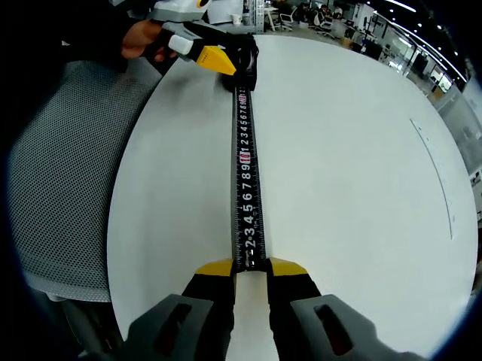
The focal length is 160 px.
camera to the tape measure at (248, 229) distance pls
12.4 centimeters, roughly.
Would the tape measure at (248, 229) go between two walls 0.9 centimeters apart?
No.
